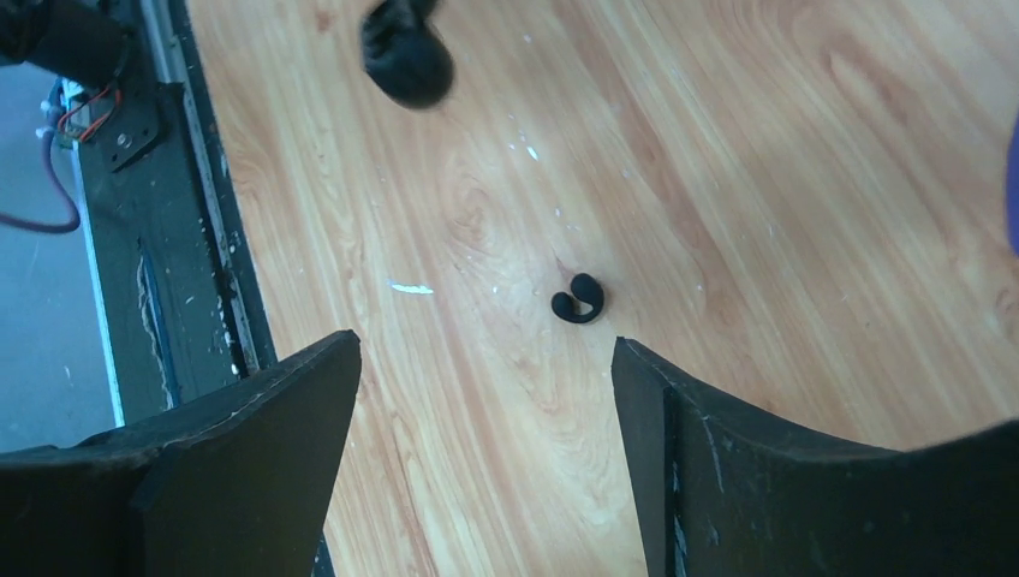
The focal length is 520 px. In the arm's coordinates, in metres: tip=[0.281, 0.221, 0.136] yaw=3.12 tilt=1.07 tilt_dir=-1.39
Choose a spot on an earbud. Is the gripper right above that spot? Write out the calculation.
Earbud: pixel (578, 299)
Going straight down, the gripper lands at: (580, 356)
Gap right in the picture ≈ 0.000 m
Gap up in the picture ≈ 0.029 m
Picture right, in the arm's axes = (cos(yaw), sin(yaw)) = (cos(3.12), sin(3.12)) = (-1.000, 0.022)
Picture up, in the arm's axes = (-sin(yaw), cos(yaw)) = (-0.022, -1.000)
Move = gap right × picture right + gap up × picture up = 0.000 × (-1.000, 0.022) + 0.029 × (-0.022, -1.000) = (-0.001, -0.029) m
Target = tip + move = (0.281, 0.221) + (-0.001, -0.029) = (0.280, 0.192) m
Length of the move = √((-0.001)² + (-0.029)²) = 0.029 m
Lined up (within 0.02 m)? 0.029 ≥ 0.02, so no
